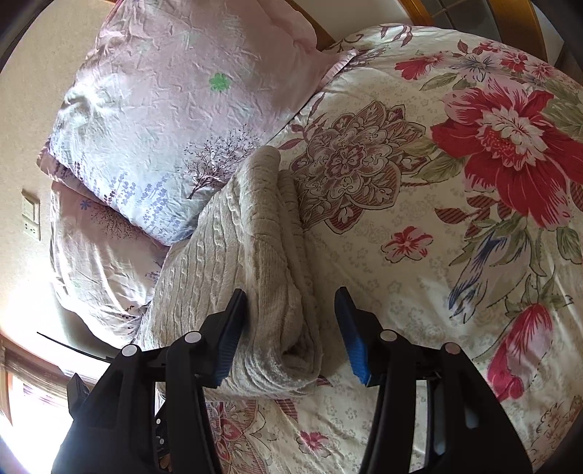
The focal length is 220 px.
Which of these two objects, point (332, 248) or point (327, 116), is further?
point (327, 116)

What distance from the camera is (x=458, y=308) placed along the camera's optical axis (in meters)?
0.08

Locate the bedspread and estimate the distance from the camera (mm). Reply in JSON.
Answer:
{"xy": [456, 219], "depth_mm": 99}

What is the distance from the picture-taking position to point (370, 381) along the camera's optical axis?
6.4 cm

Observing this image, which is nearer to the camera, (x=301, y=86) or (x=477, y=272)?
(x=477, y=272)

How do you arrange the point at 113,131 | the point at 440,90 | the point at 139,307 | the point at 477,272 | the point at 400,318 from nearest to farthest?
the point at 477,272
the point at 400,318
the point at 440,90
the point at 113,131
the point at 139,307

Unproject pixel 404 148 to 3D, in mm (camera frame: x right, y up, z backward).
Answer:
(83, 65, -142)

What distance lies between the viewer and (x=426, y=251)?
0.345 feet

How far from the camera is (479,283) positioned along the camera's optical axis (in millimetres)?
77

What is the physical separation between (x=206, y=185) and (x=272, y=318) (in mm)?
266

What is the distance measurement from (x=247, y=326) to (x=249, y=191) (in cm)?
10.2

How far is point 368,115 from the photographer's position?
0.18 m

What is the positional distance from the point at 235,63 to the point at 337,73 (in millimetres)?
145

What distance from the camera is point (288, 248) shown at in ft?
0.49

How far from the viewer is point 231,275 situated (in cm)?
14.6

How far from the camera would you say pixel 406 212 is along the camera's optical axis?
12.5 cm

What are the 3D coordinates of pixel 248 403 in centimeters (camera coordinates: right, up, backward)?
(-3.6, -13.9, -14.8)

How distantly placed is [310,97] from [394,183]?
215mm

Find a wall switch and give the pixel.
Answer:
(31, 219)
